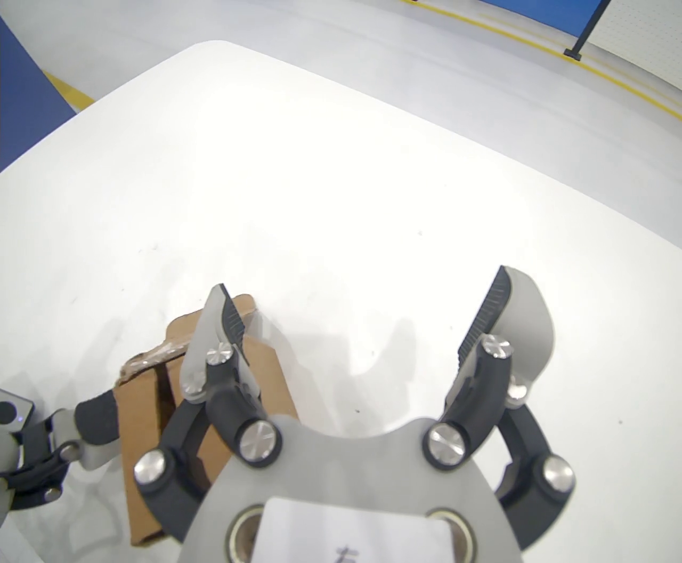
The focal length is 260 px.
What's the depth to the white sticker seen at column 351, row 539? I need it in cm. Answer: 4
In terms of depth, which comes first from the camera: pixel column 307, row 364 or pixel column 121, row 47? Answer: pixel column 307, row 364
At what distance from the camera does pixel column 493, row 465 appear? I need it in cm. Answer: 20
What is the distance between the camera and pixel column 477, row 440? I need it in cm. Answer: 6
Camera distance of pixel column 393, row 23? I need it in cm. Answer: 203
Give me the range from the camera to pixel column 386, row 351. I need it in cm. Answer: 23
What's the z-distance of pixel column 314, row 20 from the camera? I need it in cm. Answer: 197
